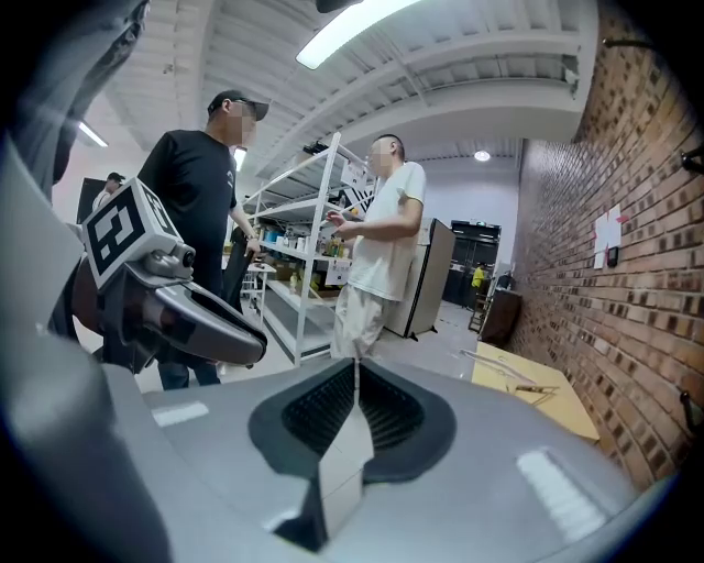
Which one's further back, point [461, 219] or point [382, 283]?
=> Point [461, 219]
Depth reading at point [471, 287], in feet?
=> 16.2 feet
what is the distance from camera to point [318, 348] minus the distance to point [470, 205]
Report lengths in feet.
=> -10.6 feet
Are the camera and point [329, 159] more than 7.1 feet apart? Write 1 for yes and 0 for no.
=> 0
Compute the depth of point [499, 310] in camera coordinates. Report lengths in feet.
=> 6.7 feet
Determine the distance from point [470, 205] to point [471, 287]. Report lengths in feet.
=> 9.4 feet
